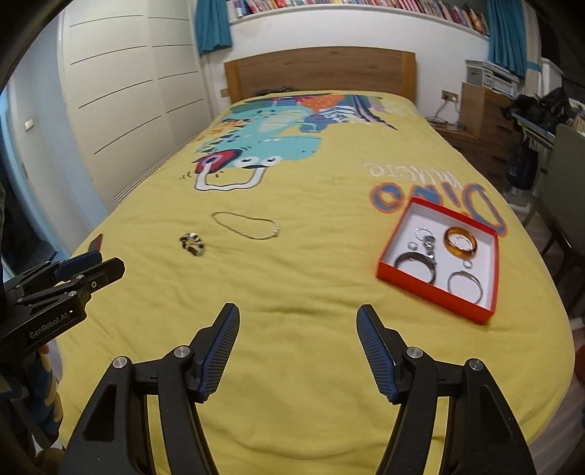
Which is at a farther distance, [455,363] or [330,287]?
[330,287]

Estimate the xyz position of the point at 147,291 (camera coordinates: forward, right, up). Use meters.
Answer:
(0.368, -0.296, -0.082)

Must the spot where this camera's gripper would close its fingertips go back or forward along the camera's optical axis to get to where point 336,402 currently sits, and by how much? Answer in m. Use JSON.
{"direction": "forward", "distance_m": 0.081}

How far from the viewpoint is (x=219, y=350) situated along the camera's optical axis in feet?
0.27

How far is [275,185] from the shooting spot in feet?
1.80

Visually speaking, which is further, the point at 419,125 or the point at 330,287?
the point at 419,125

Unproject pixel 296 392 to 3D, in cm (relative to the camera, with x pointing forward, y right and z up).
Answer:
(22.6, -0.1, -16.7)

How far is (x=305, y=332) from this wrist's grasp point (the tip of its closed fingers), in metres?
0.17

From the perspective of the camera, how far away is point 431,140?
0.80 meters

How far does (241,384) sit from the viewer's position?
238 millimetres

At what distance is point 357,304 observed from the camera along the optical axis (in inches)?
11.98

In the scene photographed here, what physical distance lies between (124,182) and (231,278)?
3.932 ft

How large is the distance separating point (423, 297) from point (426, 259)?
80 millimetres

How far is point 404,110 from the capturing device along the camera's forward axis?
1.07m

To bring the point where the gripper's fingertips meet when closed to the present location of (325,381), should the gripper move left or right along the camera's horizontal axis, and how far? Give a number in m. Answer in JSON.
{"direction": "right", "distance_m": 0.031}

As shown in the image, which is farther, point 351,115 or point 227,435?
point 351,115

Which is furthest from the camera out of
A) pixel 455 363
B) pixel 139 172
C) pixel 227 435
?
pixel 139 172

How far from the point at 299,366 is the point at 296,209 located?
314mm

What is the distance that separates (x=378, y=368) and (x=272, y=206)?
0.44 meters

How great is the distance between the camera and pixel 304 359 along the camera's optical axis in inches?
10.12

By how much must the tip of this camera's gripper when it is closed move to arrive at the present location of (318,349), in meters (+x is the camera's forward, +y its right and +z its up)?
(0.136, 0.025, -0.091)

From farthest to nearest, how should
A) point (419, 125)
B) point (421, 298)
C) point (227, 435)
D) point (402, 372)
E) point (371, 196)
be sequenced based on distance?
1. point (419, 125)
2. point (371, 196)
3. point (421, 298)
4. point (227, 435)
5. point (402, 372)

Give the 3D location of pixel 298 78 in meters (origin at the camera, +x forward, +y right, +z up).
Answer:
(1.422, 0.007, 1.373)

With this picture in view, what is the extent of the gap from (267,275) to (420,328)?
0.25 m

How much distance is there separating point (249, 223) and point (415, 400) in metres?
0.44

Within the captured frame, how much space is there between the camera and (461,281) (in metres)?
0.30

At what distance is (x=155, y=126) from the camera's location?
1145mm
